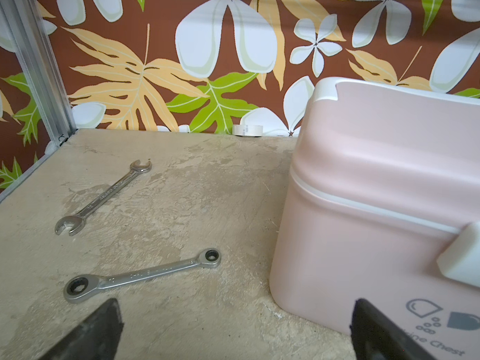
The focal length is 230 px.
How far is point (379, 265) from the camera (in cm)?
14.3
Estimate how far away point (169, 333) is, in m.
0.185
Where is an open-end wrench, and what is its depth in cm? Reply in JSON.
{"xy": [102, 198], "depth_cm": 30.0}
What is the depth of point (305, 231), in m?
0.150
